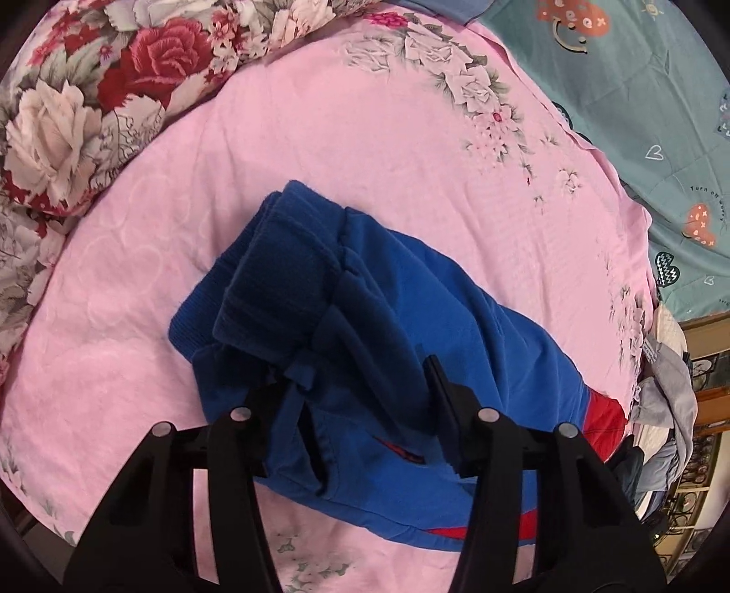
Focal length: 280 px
Operator: Please report the distance between the lens and the pink floral bed sheet located at (365, 137). In mm, please. Tell me briefly.
Robot: It's about 204 mm away.
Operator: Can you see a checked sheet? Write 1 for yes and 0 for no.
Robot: 0
Operator: Give me the range from the camera to the scale located at (566, 274). In mm, please. Tell me briefly.
Robot: The camera can't see the scale from here.
